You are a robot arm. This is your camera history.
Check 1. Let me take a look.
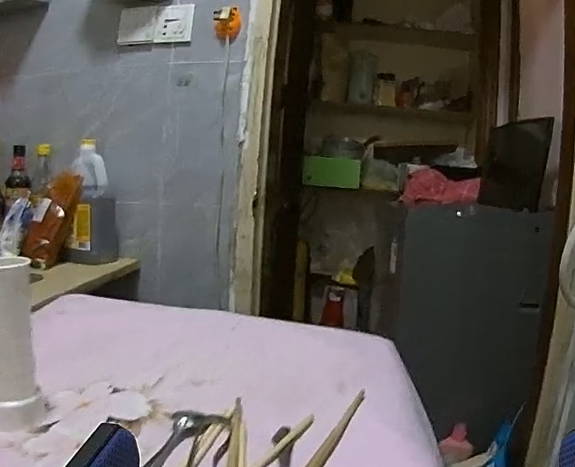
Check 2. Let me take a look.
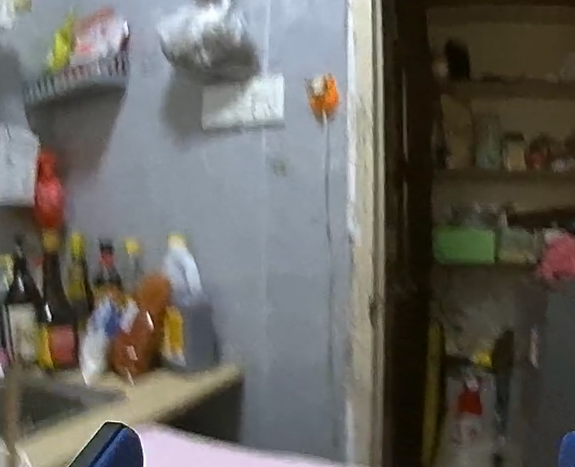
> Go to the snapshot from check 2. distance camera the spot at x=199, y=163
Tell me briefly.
Looks like 0.98m.
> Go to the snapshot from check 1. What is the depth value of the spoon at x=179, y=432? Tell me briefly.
Roughly 0.36m from the viewpoint.
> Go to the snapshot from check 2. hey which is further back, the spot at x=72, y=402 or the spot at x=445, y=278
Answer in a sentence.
The farther one is the spot at x=445, y=278.
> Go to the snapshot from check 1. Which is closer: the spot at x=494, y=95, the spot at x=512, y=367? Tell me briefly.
Looks like the spot at x=512, y=367.
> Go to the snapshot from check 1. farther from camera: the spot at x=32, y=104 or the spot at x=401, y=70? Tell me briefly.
Probably the spot at x=401, y=70.
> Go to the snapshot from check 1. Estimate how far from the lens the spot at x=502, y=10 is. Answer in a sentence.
That's 2.00m.
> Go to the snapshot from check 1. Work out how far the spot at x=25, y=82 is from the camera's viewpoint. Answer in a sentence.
The camera is 1.05m from the spot at x=25, y=82.
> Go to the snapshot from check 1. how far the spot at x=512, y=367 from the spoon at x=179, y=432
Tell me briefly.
approx 1.26m
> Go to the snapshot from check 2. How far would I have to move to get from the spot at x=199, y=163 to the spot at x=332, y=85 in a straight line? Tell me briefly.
About 0.30m apart.
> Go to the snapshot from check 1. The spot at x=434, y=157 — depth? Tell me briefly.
About 2.19m from the camera.
